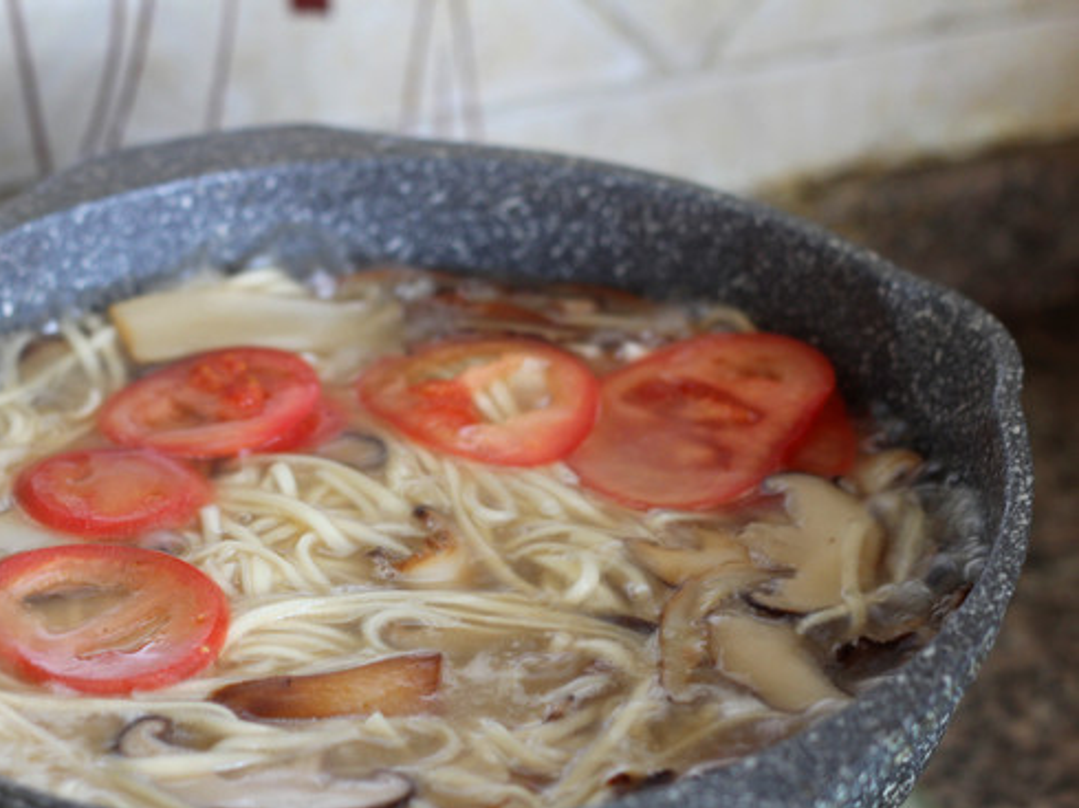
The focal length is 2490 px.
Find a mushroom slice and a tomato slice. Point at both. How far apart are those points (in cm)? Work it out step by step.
Mushroom slice: at (243, 320), depth ≈ 48.0 cm
Tomato slice: at (703, 419), depth ≈ 44.6 cm
Gap across the image ≈ 8.6 cm
Depth gap = 48.0 − 44.6 = 3.4 cm
Total distance = √(gap across the image² + depth gap²) = √(8.6² + 3.4²) = 9.2 cm
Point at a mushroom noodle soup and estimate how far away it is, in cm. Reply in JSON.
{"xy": [371, 549], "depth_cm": 42.6}
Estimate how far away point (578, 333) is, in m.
0.479
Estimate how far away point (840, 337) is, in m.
0.456
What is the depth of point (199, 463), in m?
0.442
